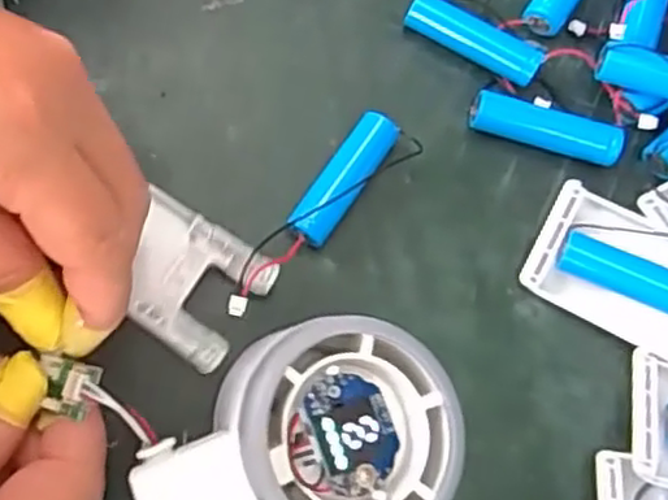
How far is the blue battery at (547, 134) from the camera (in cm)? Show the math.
Edges: (471, 108), (623, 152)
True span ≈ 5.6 cm
Span in pixels = sqrt((623 - 471)^2 + (152 - 108)^2) = 158 px
Focal length ≈ 800 px
Distance = focal length * true span / span in pixels = 800 * 5.6 / 158 = 28.4 cm
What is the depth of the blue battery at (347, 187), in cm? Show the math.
Edges: (389, 118), (299, 238)
True span ≈ 5.2 cm
Span in pixels = sqrt((389 - 299)^2 + (238 - 118)^2) = 150 px
Distance = focal length * true span / span in pixels = 800 * 5.2 / 150 = 27.7 cm
